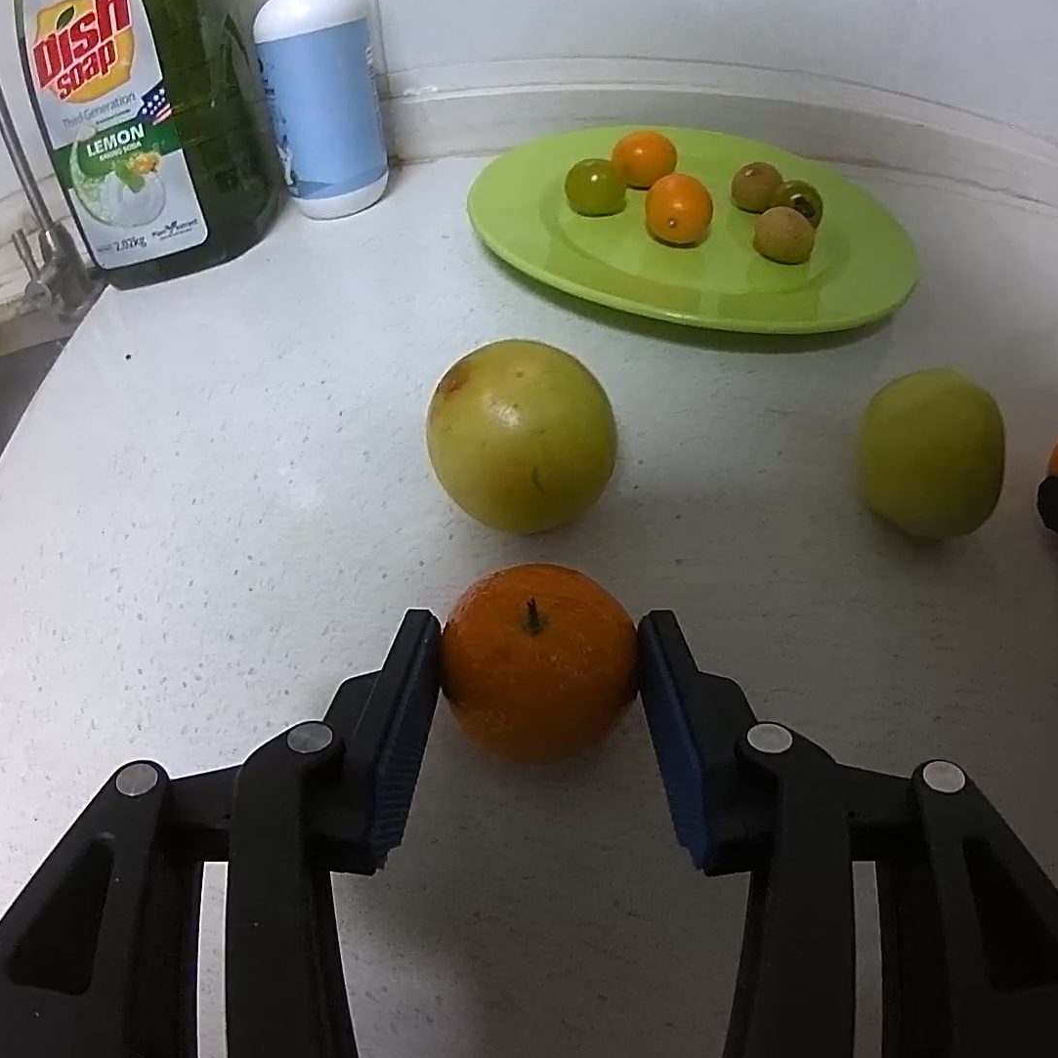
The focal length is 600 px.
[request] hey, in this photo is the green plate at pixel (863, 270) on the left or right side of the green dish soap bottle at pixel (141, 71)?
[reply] Right.
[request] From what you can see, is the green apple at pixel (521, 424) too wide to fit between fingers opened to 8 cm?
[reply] Nope.
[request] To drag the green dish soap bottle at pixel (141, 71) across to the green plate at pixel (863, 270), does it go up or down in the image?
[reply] Down.
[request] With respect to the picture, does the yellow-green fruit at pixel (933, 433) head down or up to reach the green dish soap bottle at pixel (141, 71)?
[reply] Up.
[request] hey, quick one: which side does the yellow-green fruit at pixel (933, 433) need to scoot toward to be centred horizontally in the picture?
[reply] Left.
